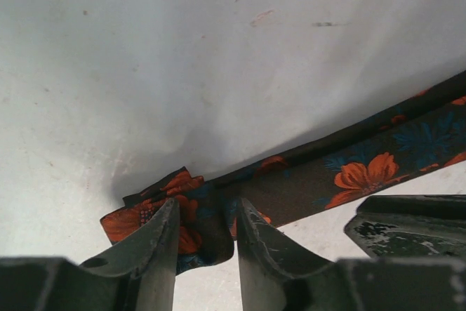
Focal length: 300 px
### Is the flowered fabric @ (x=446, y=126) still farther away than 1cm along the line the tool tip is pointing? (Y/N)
Y

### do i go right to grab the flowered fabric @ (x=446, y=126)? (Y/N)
Y

